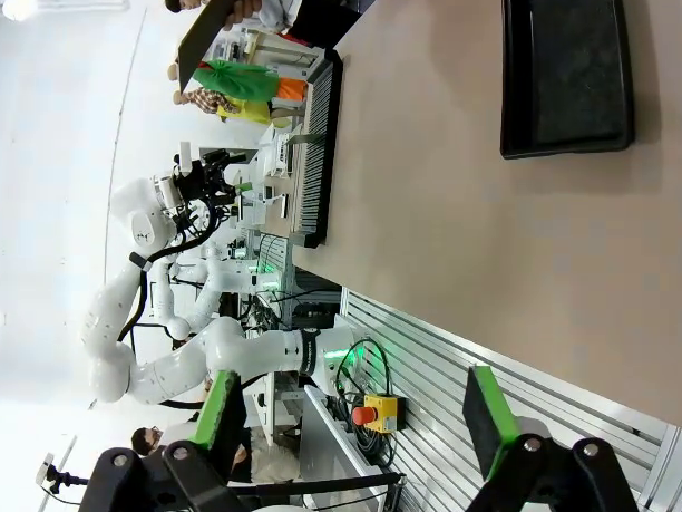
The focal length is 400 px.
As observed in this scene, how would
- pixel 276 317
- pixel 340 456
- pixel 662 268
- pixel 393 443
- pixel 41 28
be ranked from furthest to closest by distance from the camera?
pixel 41 28 > pixel 276 317 > pixel 340 456 > pixel 393 443 > pixel 662 268

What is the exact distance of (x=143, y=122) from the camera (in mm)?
4724

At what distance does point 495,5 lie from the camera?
1.237 ft

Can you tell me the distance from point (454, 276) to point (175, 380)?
78.8 centimetres

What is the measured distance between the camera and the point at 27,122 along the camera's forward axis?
4.095 meters

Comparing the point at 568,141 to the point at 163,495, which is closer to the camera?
the point at 163,495

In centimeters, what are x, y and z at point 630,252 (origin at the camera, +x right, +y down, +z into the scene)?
(20.5, -0.3, 23.4)

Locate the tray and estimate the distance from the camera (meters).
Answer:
[567, 71], 0.277 meters

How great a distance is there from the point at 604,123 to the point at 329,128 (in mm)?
719

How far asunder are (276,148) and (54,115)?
162.37 inches

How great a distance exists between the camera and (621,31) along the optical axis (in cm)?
21.2

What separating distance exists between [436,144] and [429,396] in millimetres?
475

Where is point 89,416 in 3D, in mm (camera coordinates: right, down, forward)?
(-3027, 1915, 3893)

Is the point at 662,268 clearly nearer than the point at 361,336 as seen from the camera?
Yes

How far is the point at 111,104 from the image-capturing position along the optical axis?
14.814ft

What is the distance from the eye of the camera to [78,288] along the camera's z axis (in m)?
4.772

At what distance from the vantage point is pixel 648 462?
28.8cm

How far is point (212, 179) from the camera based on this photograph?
2.862 feet
